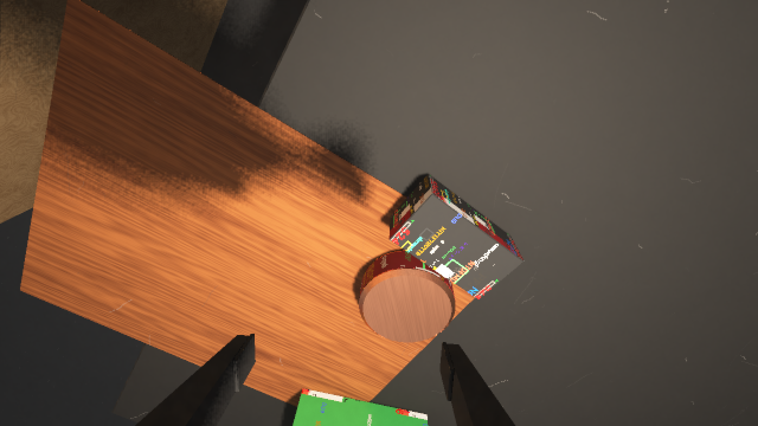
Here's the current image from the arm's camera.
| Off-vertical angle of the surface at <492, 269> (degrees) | 90 |
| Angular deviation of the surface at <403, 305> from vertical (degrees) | 90 |
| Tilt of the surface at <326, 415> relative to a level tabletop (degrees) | 90 |
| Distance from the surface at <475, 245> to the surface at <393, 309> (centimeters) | 9 |
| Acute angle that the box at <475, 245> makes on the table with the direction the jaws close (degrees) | 35 |
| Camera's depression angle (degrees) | 62 |
